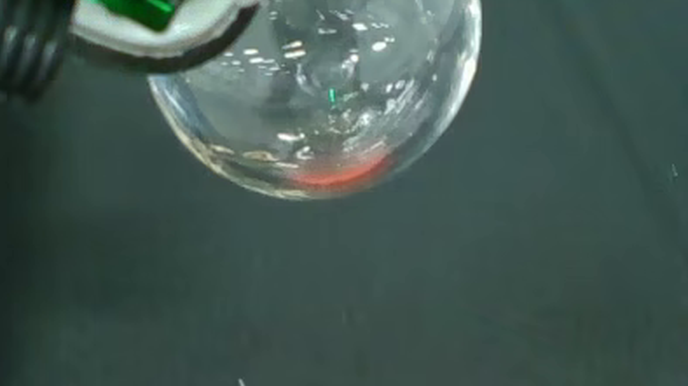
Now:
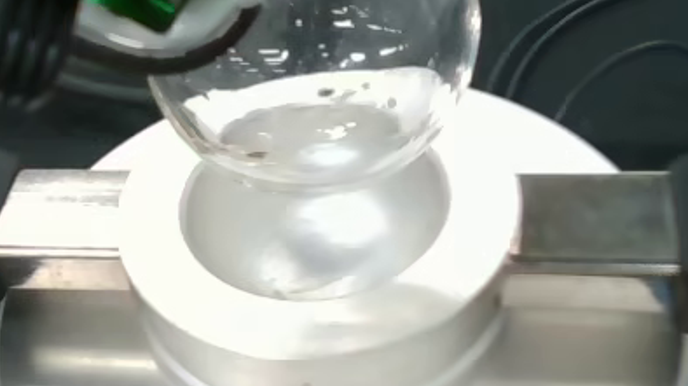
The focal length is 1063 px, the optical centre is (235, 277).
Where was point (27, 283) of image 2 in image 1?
out of view
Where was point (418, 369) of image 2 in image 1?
out of view
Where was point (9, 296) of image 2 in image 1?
out of view
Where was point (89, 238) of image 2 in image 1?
out of view
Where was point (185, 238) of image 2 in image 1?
out of view
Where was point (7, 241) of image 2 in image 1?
out of view
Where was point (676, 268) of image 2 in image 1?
out of view
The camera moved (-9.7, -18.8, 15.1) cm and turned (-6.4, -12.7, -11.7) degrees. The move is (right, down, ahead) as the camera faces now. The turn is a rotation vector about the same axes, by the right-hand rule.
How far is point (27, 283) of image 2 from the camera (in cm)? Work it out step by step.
Match in image 1: out of view, so can't triangulate
Estimated depth ≈ 22.4 cm
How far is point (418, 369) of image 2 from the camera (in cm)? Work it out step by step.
Match in image 1: out of view, so can't triangulate
Estimated depth ≈ 19.5 cm
